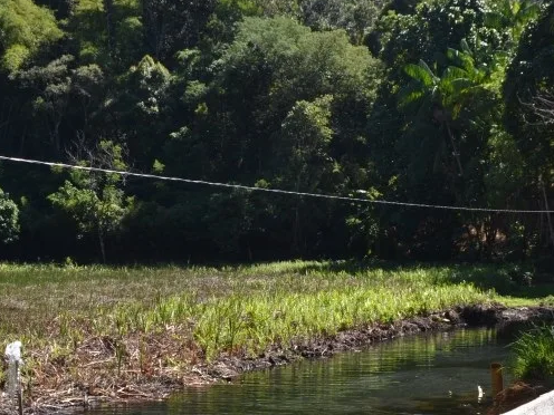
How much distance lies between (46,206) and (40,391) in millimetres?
34689

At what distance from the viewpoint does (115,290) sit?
2691 centimetres

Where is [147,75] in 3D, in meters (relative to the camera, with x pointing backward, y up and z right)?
(-50.31, 6.91, -6.73)

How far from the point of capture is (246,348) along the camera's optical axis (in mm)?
18945

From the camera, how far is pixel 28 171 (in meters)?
51.3

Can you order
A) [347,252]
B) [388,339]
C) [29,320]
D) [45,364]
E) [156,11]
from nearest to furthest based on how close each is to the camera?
[45,364] → [29,320] → [388,339] → [347,252] → [156,11]

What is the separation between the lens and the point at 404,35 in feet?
143

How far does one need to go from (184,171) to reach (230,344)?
3035 cm

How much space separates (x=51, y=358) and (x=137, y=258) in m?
32.3

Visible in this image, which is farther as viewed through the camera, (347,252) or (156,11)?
(156,11)

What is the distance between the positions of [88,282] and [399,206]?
15.9 meters

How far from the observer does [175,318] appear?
19.7 meters

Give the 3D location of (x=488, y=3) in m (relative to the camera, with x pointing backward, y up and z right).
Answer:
(-43.79, 9.23, 9.58)

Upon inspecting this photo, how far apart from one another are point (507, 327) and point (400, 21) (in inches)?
912

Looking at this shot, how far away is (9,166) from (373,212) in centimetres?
2047

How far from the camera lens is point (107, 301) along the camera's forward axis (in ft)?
76.0

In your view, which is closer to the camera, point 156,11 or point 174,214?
point 174,214

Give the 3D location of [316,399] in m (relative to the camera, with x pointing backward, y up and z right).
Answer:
(-15.05, -2.97, 0.61)

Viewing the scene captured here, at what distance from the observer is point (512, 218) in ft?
128

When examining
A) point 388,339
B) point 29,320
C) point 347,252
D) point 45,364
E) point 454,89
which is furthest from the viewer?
point 347,252

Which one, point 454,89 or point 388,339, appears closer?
point 388,339

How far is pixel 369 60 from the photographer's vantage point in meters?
48.4

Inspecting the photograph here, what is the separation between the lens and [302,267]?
37.6 metres
